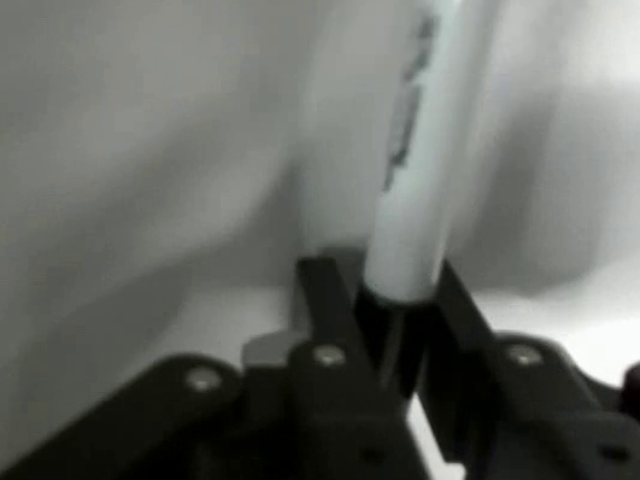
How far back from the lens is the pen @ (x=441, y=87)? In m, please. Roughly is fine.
Roughly 0.14 m
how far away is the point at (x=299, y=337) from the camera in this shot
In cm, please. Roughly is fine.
Roughly 14 cm
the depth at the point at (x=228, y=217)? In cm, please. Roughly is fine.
Roughly 16 cm
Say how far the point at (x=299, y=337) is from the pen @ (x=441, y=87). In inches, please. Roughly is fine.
Roughly 2 in
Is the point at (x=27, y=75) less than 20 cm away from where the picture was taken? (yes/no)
Yes
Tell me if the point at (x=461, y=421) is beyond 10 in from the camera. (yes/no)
No
